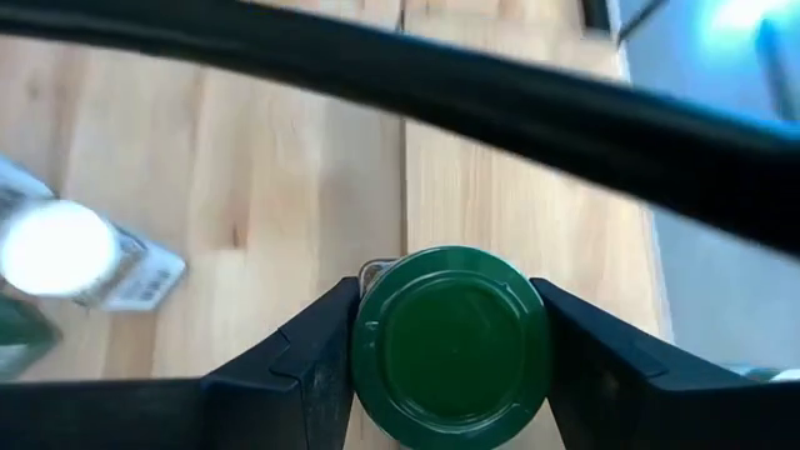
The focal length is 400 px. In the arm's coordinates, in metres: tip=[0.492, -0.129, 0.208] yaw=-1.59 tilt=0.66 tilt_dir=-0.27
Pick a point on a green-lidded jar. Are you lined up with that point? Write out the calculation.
Green-lidded jar: pixel (451, 345)
Where the gripper would land if lowered vertically: (445, 295)
Gap right in the image ≈ -0.005 m
Gap up in the image ≈ -0.013 m
Image right, in the arm's axes = (cos(yaw), sin(yaw)) = (cos(-1.59), sin(-1.59)) = (-0.019, -1.000)
Image up, in the arm's axes = (-sin(yaw), cos(yaw)) = (1.000, -0.019)
Move = gap right × image right + gap up × image up = -0.005 × (-0.019, -1.000) + (-0.013) × (1.000, -0.019) = (-0.013, 0.005) m
New position = tip + move = (0.492, -0.129) + (-0.013, 0.005) = (0.479, -0.124) m
Distance to move = √((-0.013)² + 0.005²) = 0.014 m
Lined up (within 0.02 m)? 0.014 < 0.02, so yes
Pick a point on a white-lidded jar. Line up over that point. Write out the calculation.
White-lidded jar: pixel (56, 250)
Where the gripper would land if lowered vertically: (445, 295)
Gap right in the image ≈ -0.158 m
Gap up in the image ≈ 0.028 m
Image right, in the arm's axes = (cos(yaw), sin(yaw)) = (cos(-1.59), sin(-1.59)) = (-0.019, -1.000)
Image up, in the arm's axes = (-sin(yaw), cos(yaw)) = (1.000, -0.019)
Move = gap right × image right + gap up × image up = -0.158 × (-0.019, -1.000) + 0.028 × (1.000, -0.019) = (0.031, 0.157) m
New position = tip + move = (0.492, -0.129) + (0.031, 0.157) = (0.523, 0.028) m
Distance to move = √(0.031² + 0.157²) = 0.160 m
Lined up before moving (within 0.02 m)? 0.160 ≥ 0.02, so no
